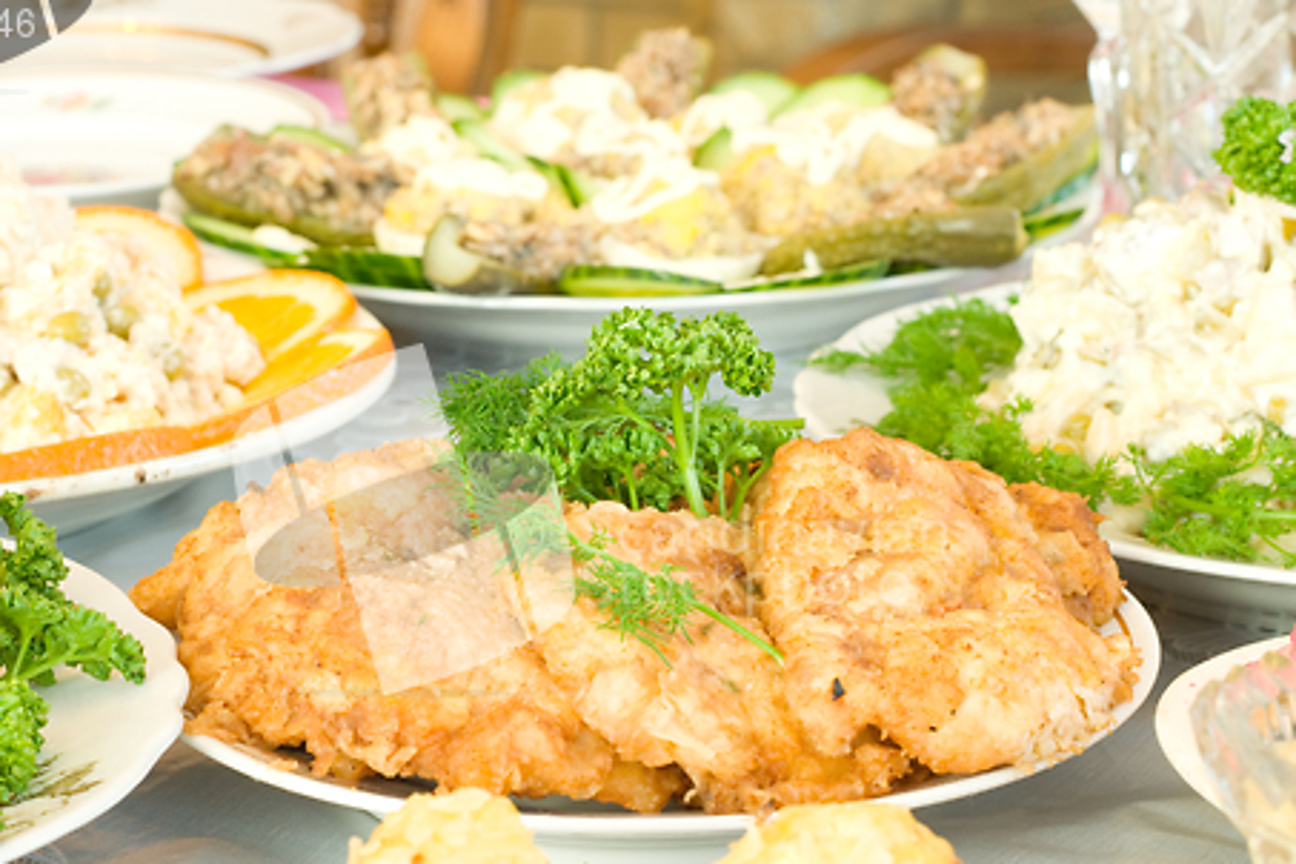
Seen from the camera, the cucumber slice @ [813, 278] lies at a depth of 77.9 cm.
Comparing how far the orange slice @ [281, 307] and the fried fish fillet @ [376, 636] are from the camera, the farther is the orange slice.
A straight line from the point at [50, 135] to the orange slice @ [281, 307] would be 33.7 cm long.
